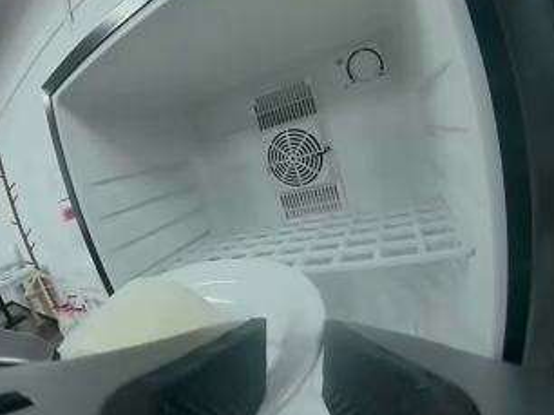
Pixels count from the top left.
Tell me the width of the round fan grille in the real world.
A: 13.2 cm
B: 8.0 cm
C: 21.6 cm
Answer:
B
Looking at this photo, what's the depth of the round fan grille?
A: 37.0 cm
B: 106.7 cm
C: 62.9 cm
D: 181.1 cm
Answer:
A
